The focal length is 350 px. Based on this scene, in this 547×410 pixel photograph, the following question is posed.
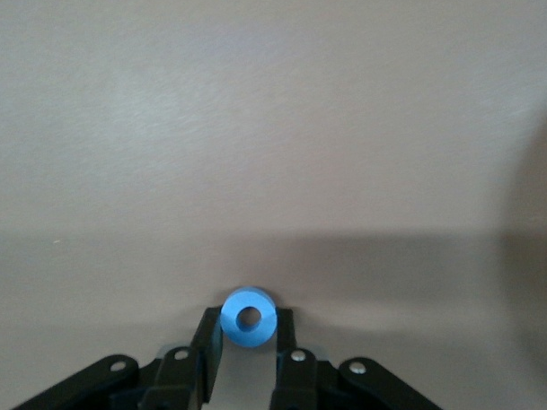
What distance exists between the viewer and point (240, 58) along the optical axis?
0.160 m

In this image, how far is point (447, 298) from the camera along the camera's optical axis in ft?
0.528

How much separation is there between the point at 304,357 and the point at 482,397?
10.8 centimetres

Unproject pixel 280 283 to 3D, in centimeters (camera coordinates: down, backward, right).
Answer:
(3.7, -16.5, 0.3)

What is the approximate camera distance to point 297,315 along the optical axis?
0.165m

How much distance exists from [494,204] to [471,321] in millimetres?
56

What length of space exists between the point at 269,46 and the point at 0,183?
146mm

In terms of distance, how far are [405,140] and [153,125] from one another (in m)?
0.118

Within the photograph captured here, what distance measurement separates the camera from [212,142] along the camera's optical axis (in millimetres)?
163

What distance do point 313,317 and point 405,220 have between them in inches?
2.46

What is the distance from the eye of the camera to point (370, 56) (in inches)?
6.20

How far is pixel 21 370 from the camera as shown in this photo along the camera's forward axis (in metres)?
0.173

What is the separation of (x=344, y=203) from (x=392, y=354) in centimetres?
7.6

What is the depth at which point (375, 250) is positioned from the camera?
16.2 cm

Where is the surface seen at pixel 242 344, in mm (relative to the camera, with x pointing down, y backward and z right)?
(61, -151, -14)

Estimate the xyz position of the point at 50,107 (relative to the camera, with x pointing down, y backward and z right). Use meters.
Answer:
(-0.047, -0.165, -0.107)

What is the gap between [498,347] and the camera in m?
0.161

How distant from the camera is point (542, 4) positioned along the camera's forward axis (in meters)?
0.153
